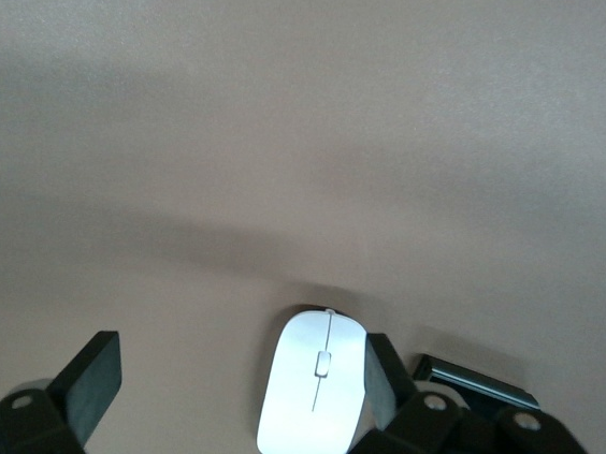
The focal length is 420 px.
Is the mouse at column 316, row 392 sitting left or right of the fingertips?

Right.

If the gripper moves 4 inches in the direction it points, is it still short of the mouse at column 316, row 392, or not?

Nope.

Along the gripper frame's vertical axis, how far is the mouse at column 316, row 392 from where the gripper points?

Down 2.1 inches.

